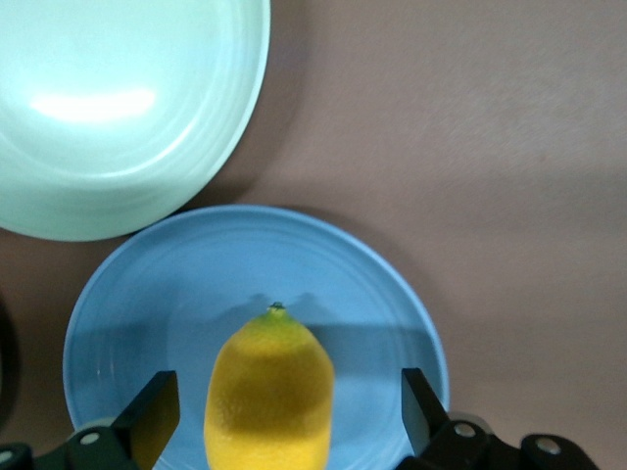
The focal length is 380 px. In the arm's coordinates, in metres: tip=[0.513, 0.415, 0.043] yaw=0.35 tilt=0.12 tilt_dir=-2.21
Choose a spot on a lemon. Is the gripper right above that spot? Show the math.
Lemon: pixel (270, 386)
Going straight down, the gripper lands at: (290, 374)
Gap right in the picture ≈ -0.007 m
Gap up in the picture ≈ -0.001 m
Picture right, in the arm's axes = (cos(yaw), sin(yaw)) = (cos(0.35), sin(0.35)) = (0.939, 0.343)
Picture up, in the arm's axes = (-sin(yaw), cos(yaw)) = (-0.343, 0.939)
Move = gap right × picture right + gap up × picture up = -0.007 × (0.939, 0.343) + (-0.001) × (-0.343, 0.939) = (-0.006, -0.003) m
Target = tip + move = (0.513, 0.415) + (-0.006, -0.003) = (0.507, 0.412) m
Length of the move = √((-0.006)² + (-0.003)²) = 0.007 m
Lined up (within 0.02 m)? 0.007 < 0.02, so yes
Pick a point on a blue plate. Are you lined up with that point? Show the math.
Blue plate: pixel (181, 286)
Going straight down, the gripper lands at: (290, 374)
Gap right in the picture ≈ -0.063 m
Gap up in the picture ≈ 0.027 m
Picture right, in the arm's axes = (cos(yaw), sin(yaw)) = (cos(0.35), sin(0.35)) = (0.939, 0.343)
Picture up, in the arm's axes = (-sin(yaw), cos(yaw)) = (-0.343, 0.939)
Move = gap right × picture right + gap up × picture up = -0.063 × (0.939, 0.343) + 0.027 × (-0.343, 0.939) = (-0.068, 0.004) m
Target = tip + move = (0.513, 0.415) + (-0.068, 0.004) = (0.445, 0.419) m
Length of the move = √((-0.068)² + 0.004²) = 0.068 m
Lined up (within 0.02 m)? 0.068 ≥ 0.02, so no
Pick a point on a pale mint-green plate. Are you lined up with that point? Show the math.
Pale mint-green plate: pixel (129, 97)
Going straight down, the gripper lands at: (290, 374)
Gap right in the picture ≈ -0.083 m
Gap up in the picture ≈ 0.124 m
Picture right, in the arm's axes = (cos(yaw), sin(yaw)) = (cos(0.35), sin(0.35)) = (0.939, 0.343)
Picture up, in the arm's axes = (-sin(yaw), cos(yaw)) = (-0.343, 0.939)
Move = gap right × picture right + gap up × picture up = -0.083 × (0.939, 0.343) + 0.124 × (-0.343, 0.939) = (-0.120, 0.088) m
Target = tip + move = (0.513, 0.415) + (-0.120, 0.088) = (0.393, 0.503) m
Length of the move = √((-0.120)² + 0.088²) = 0.149 m
Lined up (within 0.02 m)? 0.149 ≥ 0.02, so no
